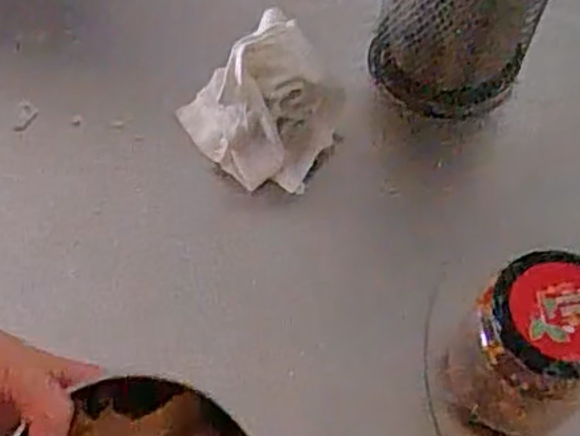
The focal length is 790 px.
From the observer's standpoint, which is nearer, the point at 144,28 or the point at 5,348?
the point at 5,348

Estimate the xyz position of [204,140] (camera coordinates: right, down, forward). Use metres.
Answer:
(-0.069, -0.062, 0.632)

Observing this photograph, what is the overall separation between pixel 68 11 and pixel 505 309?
472 millimetres

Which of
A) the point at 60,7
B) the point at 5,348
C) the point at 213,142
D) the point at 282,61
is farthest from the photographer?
the point at 60,7

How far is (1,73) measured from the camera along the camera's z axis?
656mm

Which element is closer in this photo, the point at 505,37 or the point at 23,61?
the point at 505,37

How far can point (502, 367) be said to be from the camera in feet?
1.45

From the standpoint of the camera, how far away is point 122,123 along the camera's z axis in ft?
2.13

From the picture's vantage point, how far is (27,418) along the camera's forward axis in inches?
13.96

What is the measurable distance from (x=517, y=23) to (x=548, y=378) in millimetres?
283

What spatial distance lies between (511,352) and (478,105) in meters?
0.27

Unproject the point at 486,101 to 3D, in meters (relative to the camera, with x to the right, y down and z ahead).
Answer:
(0.157, -0.094, 0.647)

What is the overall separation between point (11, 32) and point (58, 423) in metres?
0.44

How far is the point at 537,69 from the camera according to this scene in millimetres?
668

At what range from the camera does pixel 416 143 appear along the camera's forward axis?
654mm

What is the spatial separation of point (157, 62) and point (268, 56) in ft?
0.55

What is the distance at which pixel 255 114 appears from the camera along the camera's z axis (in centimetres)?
57.9

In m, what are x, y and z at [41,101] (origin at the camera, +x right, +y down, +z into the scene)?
(-0.210, -0.099, 0.651)

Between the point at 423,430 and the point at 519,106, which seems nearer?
the point at 423,430

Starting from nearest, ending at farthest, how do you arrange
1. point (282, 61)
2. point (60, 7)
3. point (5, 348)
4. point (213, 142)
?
point (5, 348) < point (282, 61) < point (213, 142) < point (60, 7)

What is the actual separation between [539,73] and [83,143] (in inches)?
14.95

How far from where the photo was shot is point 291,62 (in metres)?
0.56

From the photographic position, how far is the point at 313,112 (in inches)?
24.61
